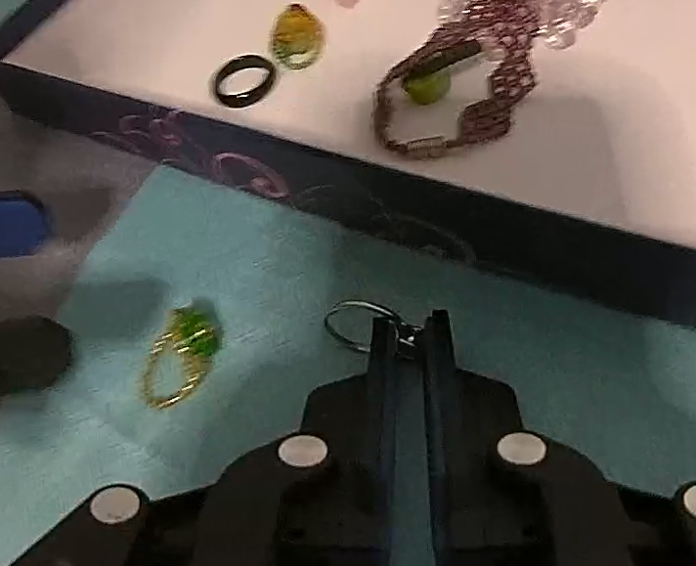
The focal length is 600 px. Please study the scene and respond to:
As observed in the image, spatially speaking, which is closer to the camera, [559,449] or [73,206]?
[559,449]

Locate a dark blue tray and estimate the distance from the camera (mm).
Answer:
(401, 195), 128 mm

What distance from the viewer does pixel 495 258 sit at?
5.19 inches

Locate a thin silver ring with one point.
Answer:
[349, 325]

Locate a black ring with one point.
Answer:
(242, 81)

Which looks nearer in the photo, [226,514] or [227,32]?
[226,514]

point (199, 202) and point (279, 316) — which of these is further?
point (199, 202)

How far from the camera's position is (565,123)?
6.19 inches

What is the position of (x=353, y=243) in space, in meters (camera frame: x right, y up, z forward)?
(0.001, 0.010, 0.153)

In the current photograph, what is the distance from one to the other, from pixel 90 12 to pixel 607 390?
0.24 metres

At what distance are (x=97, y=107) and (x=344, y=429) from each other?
131mm

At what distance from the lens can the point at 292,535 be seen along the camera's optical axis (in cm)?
7.5

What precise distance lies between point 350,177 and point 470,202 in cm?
2.9

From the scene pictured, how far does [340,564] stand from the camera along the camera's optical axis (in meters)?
0.07

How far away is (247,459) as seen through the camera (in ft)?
0.27

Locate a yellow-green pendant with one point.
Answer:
(297, 33)

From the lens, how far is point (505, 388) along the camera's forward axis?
10.0 centimetres

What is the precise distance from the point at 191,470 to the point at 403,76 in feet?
0.39

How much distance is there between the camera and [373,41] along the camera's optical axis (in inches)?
7.46

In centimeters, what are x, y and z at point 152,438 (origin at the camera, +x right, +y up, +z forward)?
(-4.7, -3.8, 13.7)

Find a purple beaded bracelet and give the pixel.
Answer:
(469, 88)

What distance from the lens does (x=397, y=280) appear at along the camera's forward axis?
0.477 feet
